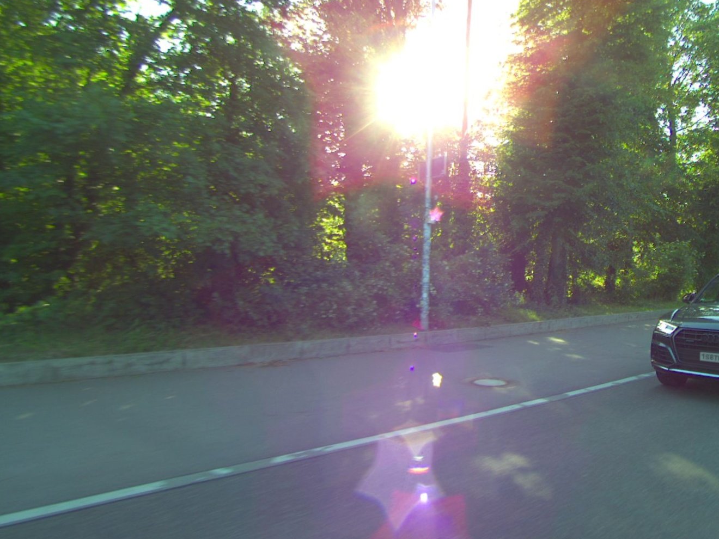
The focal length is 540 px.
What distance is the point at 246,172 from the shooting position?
1028 cm

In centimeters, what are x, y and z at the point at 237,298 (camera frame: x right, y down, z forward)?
(-223, 51, 1032)

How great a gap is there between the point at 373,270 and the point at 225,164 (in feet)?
12.7

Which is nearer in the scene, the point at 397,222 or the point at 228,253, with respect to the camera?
the point at 228,253

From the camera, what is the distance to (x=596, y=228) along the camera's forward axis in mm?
19215

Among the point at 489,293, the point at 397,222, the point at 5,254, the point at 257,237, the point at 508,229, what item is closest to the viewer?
the point at 257,237

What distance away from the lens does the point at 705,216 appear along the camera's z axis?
29.1m

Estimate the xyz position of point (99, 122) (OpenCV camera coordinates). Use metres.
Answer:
(-3.33, -1.83, 7.36)

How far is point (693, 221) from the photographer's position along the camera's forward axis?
29.8m

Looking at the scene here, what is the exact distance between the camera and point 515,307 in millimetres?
16225

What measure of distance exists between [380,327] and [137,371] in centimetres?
493

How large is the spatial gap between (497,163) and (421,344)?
10015 millimetres

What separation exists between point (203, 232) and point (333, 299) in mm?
3333

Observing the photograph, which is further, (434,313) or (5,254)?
(434,313)

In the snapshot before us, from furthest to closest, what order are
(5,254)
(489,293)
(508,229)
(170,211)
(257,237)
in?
(508,229) → (489,293) → (5,254) → (257,237) → (170,211)

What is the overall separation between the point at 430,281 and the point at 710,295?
20.0ft

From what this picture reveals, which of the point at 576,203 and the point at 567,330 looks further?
the point at 576,203

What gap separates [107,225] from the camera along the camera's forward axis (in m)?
8.39

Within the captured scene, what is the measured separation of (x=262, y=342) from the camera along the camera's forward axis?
9.82m

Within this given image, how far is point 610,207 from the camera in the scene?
19089 mm

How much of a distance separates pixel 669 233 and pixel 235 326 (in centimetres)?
2468

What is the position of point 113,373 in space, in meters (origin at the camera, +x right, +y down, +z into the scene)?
(-3.53, 1.45, 8.21)

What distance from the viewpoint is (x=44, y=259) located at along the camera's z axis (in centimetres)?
1025
